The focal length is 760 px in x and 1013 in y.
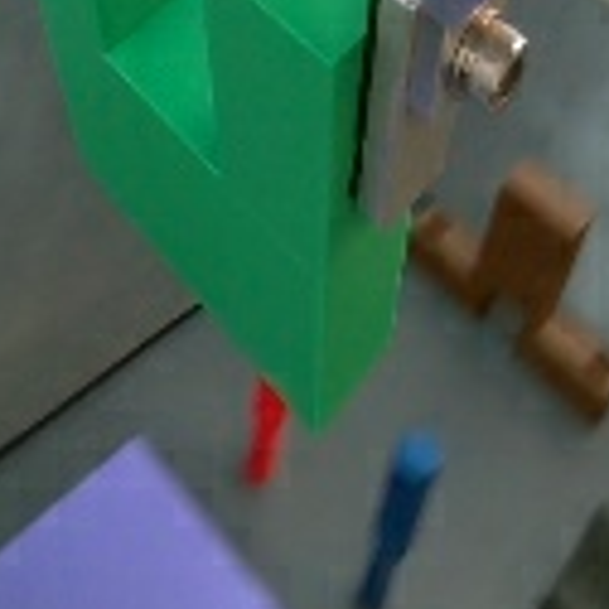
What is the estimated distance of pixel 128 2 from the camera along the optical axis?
0.172 metres

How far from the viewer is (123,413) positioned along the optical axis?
49.2 cm

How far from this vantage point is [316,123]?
0.123m

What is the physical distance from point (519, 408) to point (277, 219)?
44.8 centimetres

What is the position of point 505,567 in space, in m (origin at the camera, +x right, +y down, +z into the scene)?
(0.124, 0.122, 0.478)

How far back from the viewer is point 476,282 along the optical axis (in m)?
0.590

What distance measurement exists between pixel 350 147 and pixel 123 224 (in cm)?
40.3

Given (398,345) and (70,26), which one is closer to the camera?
(70,26)

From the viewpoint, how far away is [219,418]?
19.84 inches

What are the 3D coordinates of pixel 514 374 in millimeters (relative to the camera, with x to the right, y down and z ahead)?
(158, 39, 581)

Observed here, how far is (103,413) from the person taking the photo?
48.9 cm

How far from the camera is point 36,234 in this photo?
46.6 centimetres

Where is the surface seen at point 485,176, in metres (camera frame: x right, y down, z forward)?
(0.158, -0.085, 0.665)

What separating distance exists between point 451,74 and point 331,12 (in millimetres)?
21

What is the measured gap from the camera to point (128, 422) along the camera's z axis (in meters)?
0.487

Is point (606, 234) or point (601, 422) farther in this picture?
point (606, 234)

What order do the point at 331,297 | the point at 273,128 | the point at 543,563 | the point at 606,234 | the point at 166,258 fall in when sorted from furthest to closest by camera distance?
the point at 606,234 → the point at 543,563 → the point at 166,258 → the point at 331,297 → the point at 273,128

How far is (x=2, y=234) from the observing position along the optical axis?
451mm

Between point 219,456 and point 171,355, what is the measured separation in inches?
2.91

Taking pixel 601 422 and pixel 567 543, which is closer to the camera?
pixel 567 543

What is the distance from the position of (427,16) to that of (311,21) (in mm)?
20

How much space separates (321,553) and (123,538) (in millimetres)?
132

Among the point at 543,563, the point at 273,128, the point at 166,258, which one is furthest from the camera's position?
the point at 543,563
